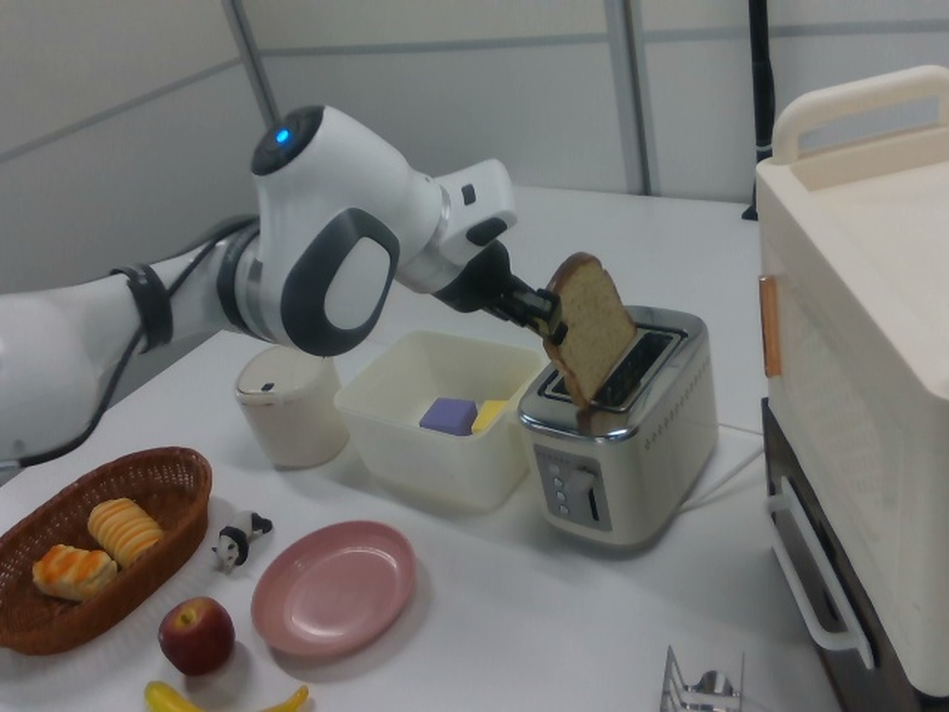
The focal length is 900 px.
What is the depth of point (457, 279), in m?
0.77
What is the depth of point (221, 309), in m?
0.72
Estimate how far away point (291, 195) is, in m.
0.64
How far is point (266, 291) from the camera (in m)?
0.66
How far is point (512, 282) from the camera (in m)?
0.80
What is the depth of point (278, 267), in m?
0.65
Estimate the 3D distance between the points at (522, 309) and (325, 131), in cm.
26.3
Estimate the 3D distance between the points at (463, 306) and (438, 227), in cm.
9.8
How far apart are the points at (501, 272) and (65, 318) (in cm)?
36.3
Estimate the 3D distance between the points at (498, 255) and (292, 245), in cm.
20.5
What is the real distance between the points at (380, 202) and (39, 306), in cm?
24.8
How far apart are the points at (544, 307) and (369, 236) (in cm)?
20.2
